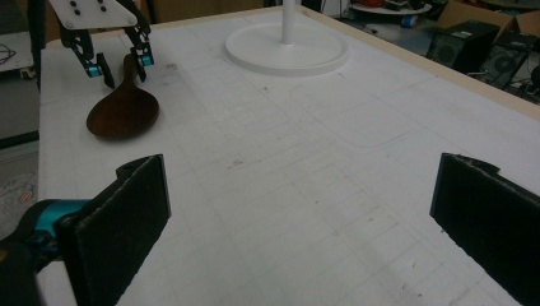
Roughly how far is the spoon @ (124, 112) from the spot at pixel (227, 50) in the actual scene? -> approximately 20.1 centimeters
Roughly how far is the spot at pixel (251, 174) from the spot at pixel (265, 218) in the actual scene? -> approximately 5.0 centimeters
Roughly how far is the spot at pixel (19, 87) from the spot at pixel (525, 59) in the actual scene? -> approximately 267.2 centimeters
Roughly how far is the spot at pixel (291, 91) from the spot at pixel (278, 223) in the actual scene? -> approximately 20.4 centimeters
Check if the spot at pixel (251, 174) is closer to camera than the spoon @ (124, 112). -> yes
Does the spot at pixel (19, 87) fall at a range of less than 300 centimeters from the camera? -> yes
